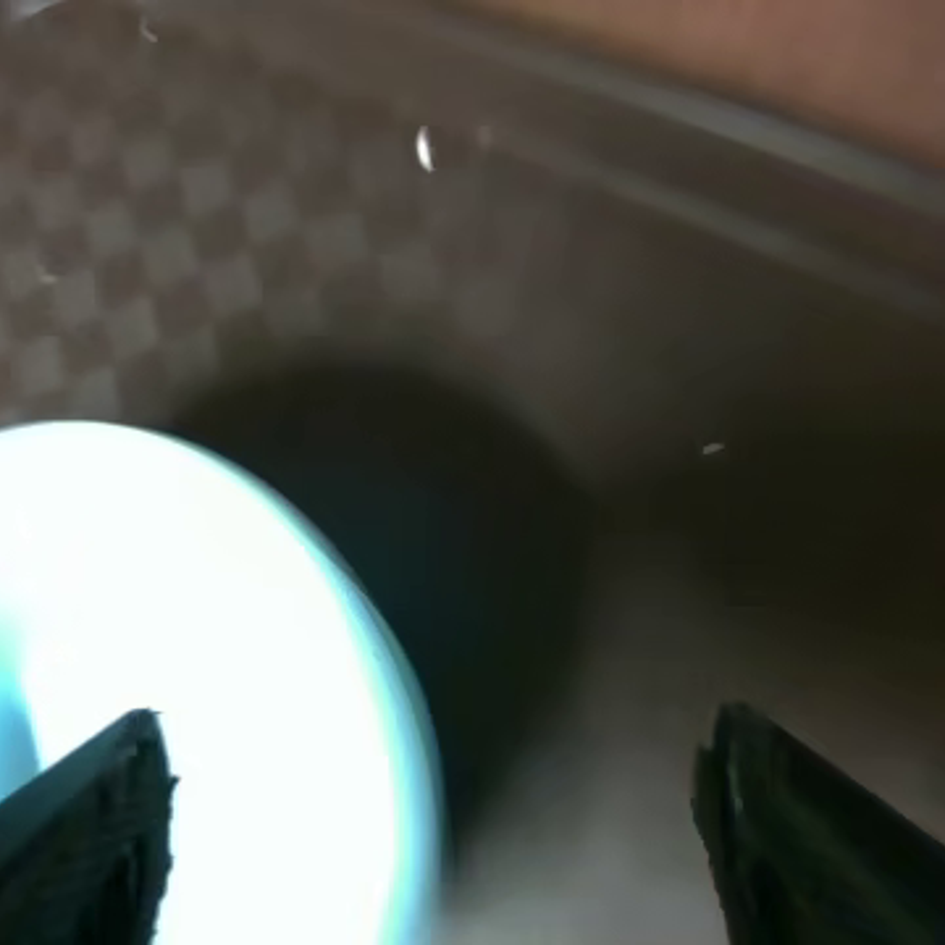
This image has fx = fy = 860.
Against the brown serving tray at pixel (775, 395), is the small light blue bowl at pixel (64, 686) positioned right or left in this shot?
left
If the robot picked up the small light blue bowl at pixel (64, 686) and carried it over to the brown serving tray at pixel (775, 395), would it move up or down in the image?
up
